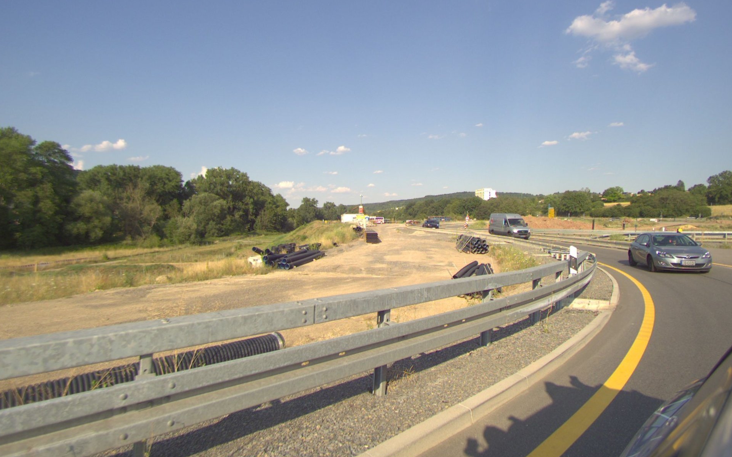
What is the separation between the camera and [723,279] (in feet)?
38.0

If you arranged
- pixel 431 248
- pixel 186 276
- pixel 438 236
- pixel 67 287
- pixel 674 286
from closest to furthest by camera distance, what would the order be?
pixel 674 286 → pixel 67 287 → pixel 186 276 → pixel 431 248 → pixel 438 236

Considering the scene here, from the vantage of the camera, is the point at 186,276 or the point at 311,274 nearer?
the point at 186,276

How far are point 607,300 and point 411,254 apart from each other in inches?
786

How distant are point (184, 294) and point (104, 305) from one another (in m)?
2.58

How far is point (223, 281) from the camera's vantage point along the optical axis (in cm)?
1724

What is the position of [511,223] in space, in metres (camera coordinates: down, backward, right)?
(-0.47, -38.40, 14.68)

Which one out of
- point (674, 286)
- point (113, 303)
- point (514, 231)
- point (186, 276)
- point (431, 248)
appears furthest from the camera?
point (514, 231)

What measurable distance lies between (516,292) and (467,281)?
322cm

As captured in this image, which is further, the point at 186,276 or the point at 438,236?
the point at 438,236

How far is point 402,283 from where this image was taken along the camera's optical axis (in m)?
16.6

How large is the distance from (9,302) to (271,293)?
8.55 meters

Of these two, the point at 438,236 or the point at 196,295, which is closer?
the point at 196,295

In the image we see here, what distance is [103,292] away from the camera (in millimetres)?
13462

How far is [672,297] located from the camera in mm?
8675

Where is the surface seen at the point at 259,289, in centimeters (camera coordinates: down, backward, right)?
(223, -1449, -407)

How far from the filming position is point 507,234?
117 feet

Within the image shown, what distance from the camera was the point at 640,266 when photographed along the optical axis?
16.0 metres

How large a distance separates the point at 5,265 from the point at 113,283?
74.8m

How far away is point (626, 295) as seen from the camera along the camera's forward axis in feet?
30.1

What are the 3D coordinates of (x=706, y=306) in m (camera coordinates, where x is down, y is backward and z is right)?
(1.48, -7.52, 6.65)

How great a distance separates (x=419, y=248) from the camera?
31960mm

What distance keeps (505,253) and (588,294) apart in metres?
14.8
